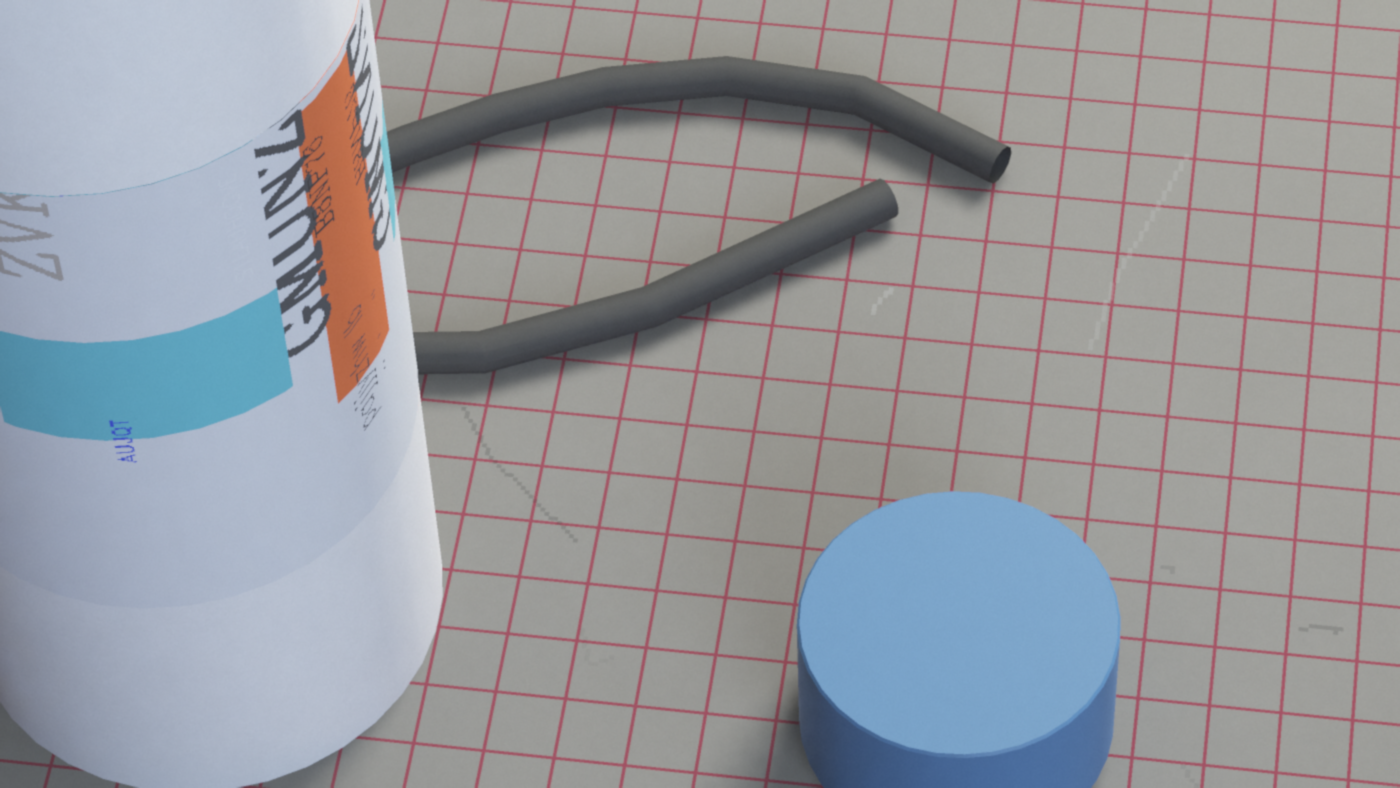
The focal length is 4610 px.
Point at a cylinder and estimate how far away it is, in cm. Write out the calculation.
Pixel: (957, 650)
Endpoints: (797, 639), (1119, 639)
Size in the image = 1119 − 797 = 322 px
Real size ≈ 3.9 cm
Depth = focal length × real size ÷ size in the image = 4610 × 3.9 ÷ 322 = 55.8 cm
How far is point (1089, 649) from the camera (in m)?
0.554
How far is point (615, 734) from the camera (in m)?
0.575
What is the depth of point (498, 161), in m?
0.632
